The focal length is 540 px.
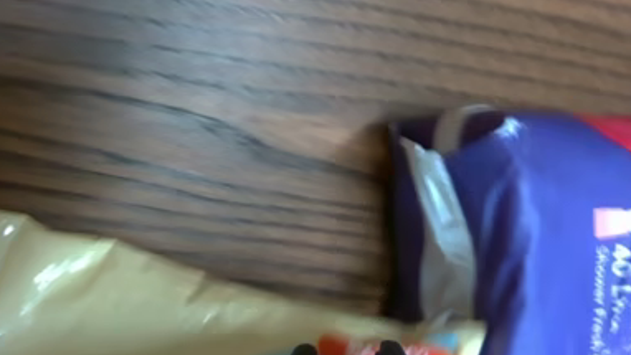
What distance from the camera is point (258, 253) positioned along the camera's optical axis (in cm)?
14.9

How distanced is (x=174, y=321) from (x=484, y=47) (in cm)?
12.4

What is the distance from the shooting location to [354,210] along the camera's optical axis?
6.26 inches

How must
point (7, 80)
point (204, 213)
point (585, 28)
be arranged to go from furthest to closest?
point (585, 28), point (204, 213), point (7, 80)

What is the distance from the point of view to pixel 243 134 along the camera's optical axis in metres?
0.143

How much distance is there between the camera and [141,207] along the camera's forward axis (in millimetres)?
136

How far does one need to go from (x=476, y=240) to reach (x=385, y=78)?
56mm

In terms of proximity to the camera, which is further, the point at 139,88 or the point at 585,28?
the point at 585,28

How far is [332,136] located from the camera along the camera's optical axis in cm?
15.3

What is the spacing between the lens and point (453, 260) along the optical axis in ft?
0.428

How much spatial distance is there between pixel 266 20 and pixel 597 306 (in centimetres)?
11.0

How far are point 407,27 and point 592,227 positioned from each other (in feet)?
0.250

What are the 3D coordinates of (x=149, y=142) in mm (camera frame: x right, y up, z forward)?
(-41, 9, 134)

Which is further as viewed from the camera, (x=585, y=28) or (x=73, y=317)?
(x=585, y=28)

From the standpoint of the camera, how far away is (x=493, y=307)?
0.406 feet

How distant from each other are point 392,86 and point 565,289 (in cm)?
7.4

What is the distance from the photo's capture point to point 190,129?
13.8 cm

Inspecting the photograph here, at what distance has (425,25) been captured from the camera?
0.161 metres

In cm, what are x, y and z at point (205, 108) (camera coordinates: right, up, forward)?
(-2.8, 1.8, 13.9)

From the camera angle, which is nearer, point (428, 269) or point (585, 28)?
point (428, 269)

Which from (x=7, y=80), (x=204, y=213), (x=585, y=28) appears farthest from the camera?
(x=585, y=28)

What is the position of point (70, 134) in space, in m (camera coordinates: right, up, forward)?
(-0.057, 0.010, 0.127)

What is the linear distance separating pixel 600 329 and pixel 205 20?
124 mm
